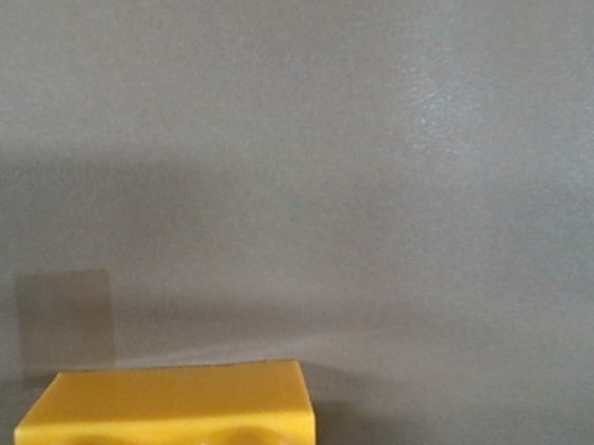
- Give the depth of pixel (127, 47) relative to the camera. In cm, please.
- 17.2 cm
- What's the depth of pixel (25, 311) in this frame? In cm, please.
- 17.4 cm
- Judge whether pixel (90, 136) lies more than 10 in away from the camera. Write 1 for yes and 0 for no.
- 0
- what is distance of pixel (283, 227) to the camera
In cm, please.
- 17.9 cm
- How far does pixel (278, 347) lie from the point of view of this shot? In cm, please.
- 18.2 cm
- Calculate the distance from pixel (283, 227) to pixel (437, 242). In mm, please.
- 40 mm
